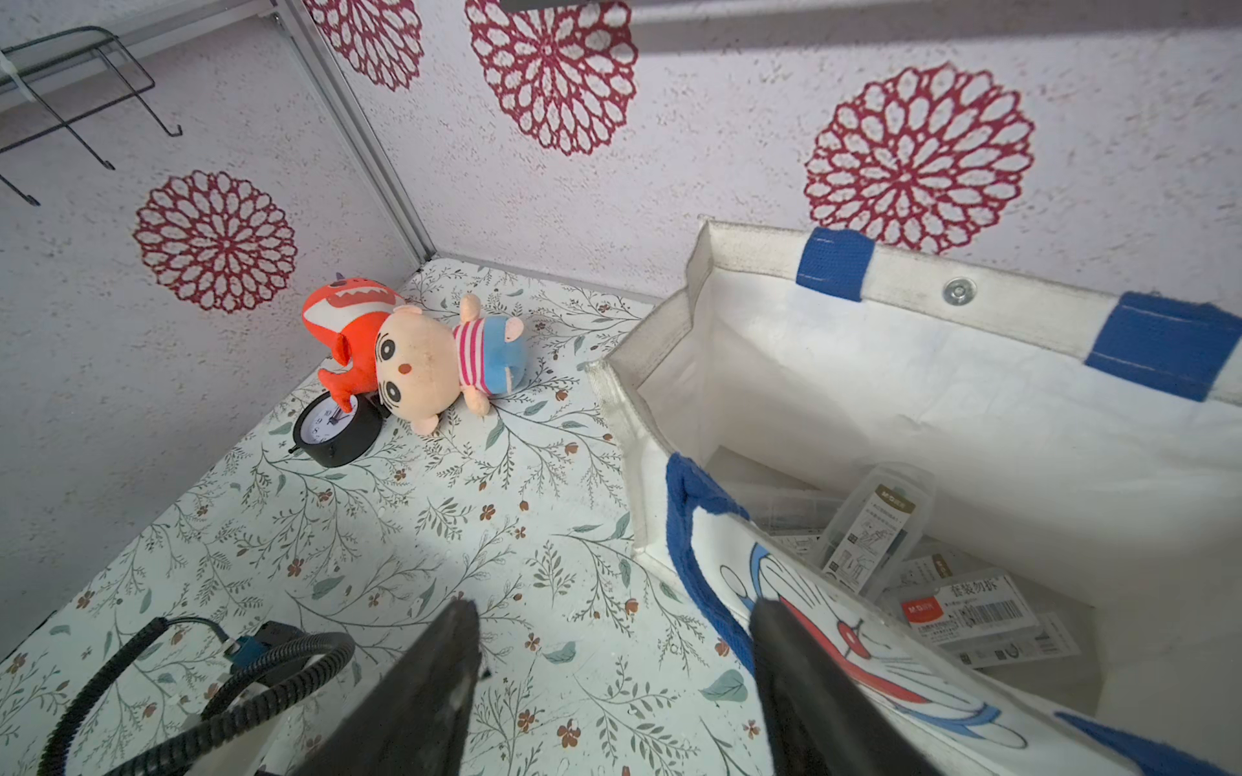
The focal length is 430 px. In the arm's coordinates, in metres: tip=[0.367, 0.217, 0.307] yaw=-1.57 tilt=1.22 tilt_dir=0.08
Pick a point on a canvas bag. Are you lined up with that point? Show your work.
Canvas bag: pixel (1063, 397)
Spot straight below the gripper: (702, 757)
Gap right in the picture: about 0.208 m
Gap up in the picture: about 0.118 m
Picture right, in the arm's axes = (cos(yaw), sin(yaw)) = (cos(-1.57), sin(-1.57)) = (0.001, -1.000)
Picture up, in the arm's axes = (-sin(yaw), cos(yaw)) = (1.000, 0.001)
Move = gap right * picture right + gap up * picture up = 0.208 * (0.001, -1.000) + 0.118 * (1.000, 0.001) = (0.118, -0.208) m
New position = tip + move = (0.367, 0.217) + (0.118, -0.208) = (0.485, 0.009) m
Length of the move = sqrt(0.118^2 + (-0.208)^2) = 0.239 m
Lined up (within 0.02 m)? 0.239 >= 0.02, so no
